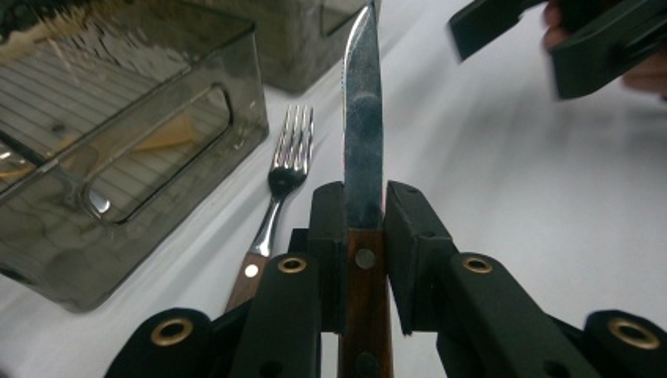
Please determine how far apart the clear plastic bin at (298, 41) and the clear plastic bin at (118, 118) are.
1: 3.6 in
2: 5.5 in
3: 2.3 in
2
